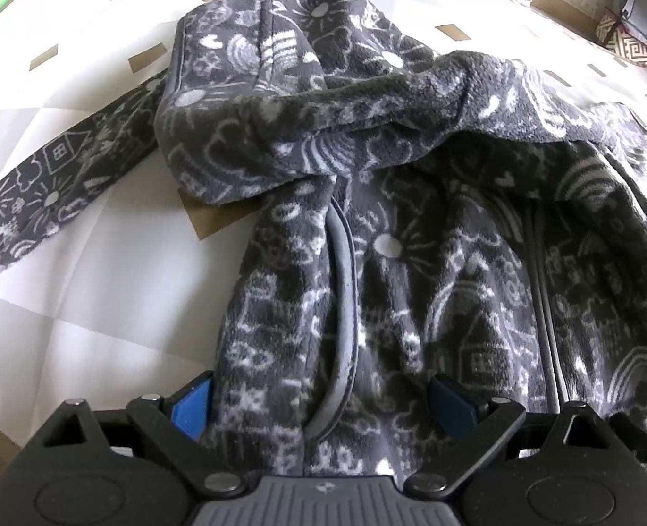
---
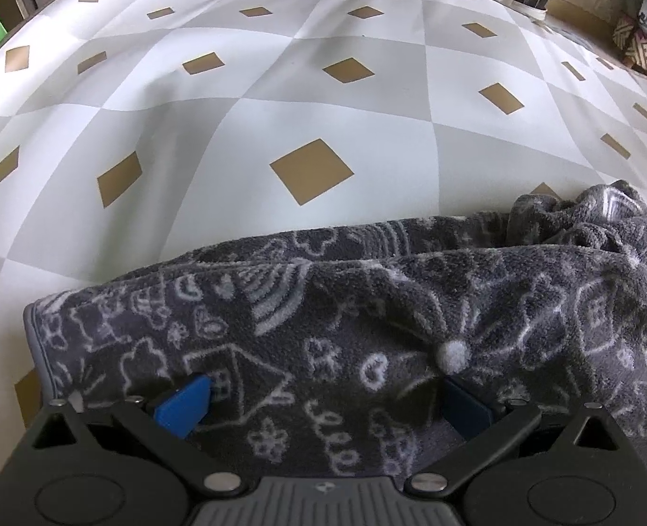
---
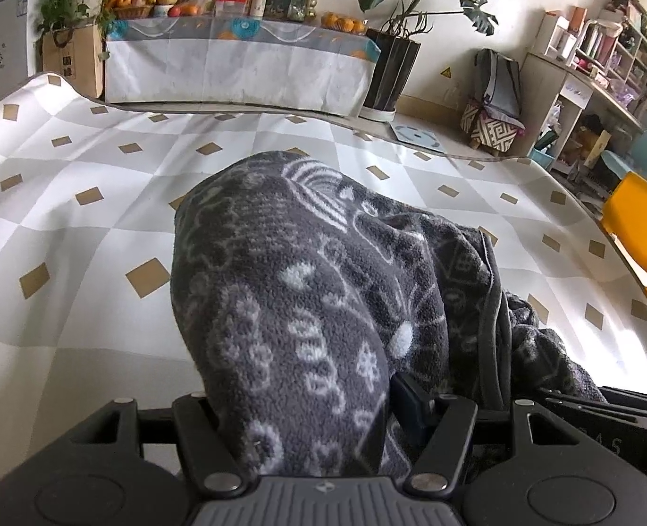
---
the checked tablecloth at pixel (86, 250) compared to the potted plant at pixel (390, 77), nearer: The checked tablecloth.
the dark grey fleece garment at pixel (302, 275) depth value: 11 cm.
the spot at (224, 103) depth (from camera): 145 cm.
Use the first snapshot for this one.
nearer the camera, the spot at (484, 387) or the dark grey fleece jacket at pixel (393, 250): The spot at (484, 387).
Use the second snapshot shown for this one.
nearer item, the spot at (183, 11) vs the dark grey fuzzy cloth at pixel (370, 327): The dark grey fuzzy cloth at pixel (370, 327).
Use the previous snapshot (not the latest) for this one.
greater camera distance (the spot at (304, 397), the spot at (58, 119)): The spot at (58, 119).
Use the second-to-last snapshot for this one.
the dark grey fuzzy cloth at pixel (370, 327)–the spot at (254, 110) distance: 22 cm.
